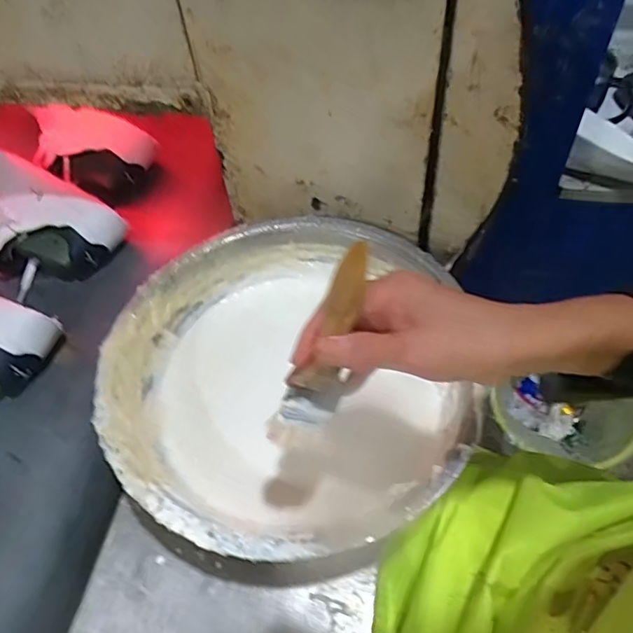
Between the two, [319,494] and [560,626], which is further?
[319,494]

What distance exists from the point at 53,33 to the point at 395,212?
1.225 ft

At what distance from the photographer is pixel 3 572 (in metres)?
0.488

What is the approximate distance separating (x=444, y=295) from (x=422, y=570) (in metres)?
0.283

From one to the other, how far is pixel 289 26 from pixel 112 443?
14.74 inches

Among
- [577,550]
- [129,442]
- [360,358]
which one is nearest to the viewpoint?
[360,358]

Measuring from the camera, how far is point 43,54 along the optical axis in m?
0.508

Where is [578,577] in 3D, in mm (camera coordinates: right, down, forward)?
(173, 172, 350)

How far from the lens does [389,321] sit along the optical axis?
12.16 inches

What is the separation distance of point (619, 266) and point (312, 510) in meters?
0.700

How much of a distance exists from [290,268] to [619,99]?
0.550 metres

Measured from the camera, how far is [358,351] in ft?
1.008

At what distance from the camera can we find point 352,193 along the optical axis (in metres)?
0.572

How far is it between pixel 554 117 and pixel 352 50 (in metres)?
0.426

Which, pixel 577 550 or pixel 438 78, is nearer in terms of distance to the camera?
pixel 577 550

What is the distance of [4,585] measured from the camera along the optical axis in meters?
0.480

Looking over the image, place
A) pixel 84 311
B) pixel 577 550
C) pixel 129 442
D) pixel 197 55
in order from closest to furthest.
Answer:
1. pixel 577 550
2. pixel 129 442
3. pixel 197 55
4. pixel 84 311

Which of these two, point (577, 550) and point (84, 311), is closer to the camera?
point (577, 550)

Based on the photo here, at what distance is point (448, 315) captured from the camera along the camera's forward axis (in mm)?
288

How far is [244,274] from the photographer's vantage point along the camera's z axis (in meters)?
0.577

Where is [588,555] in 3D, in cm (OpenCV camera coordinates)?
(18.8, 16.5, 36.7)

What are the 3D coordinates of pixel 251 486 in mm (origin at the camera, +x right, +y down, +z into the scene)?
(-56, 147, 461)

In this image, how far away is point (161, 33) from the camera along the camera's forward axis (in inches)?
18.66
